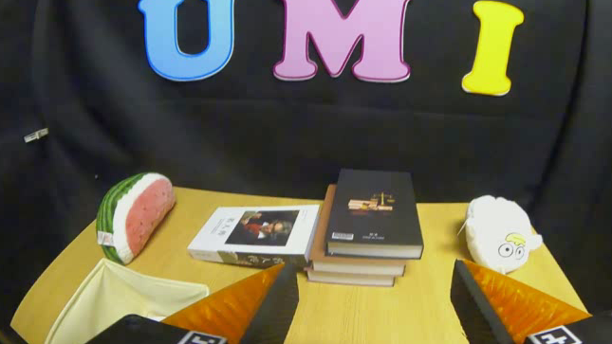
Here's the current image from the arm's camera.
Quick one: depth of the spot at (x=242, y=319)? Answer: I'd estimate 0.10 m.
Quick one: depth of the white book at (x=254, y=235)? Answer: I'd estimate 0.62 m.
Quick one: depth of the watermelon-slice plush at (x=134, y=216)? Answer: I'd estimate 0.63 m.
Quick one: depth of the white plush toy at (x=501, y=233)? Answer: I'd estimate 0.49 m.
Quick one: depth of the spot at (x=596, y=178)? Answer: I'd estimate 0.69 m.
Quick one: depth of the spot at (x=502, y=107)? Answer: I'd estimate 0.75 m.
